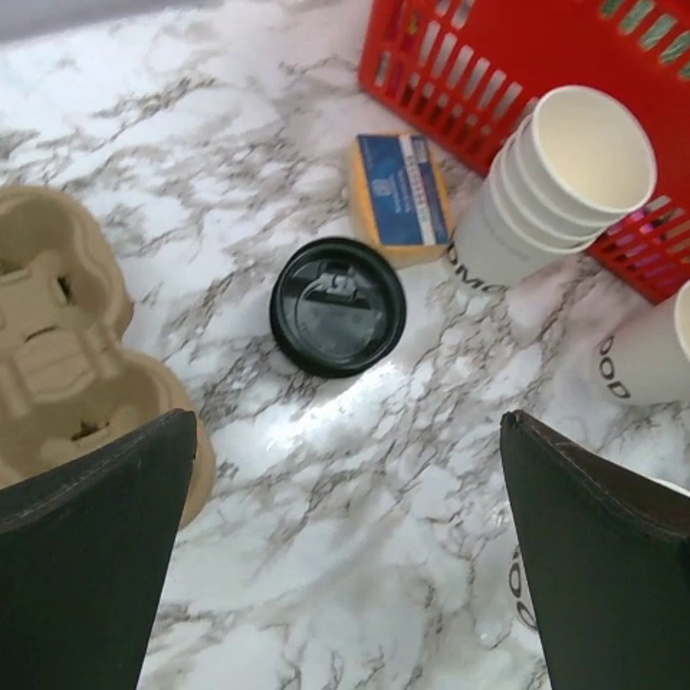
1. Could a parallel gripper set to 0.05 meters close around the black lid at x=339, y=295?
nope
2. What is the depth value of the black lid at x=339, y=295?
It's 392 millimeters away.
